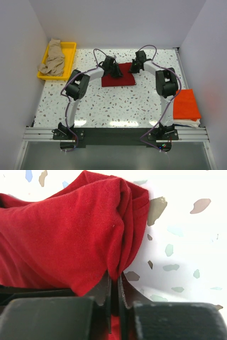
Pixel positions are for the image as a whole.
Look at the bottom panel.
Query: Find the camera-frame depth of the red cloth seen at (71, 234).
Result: 0.133 m
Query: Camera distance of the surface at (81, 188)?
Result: 0.114 m
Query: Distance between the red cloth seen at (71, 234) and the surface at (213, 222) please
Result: 0.119 m
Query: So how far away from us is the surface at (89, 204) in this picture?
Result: 0.114 m
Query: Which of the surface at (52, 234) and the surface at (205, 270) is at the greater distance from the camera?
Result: the surface at (52, 234)
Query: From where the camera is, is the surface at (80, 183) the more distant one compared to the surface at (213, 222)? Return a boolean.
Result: true
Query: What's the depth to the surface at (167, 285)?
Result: 0.134 m
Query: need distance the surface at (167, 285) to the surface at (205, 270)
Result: 0.035 m
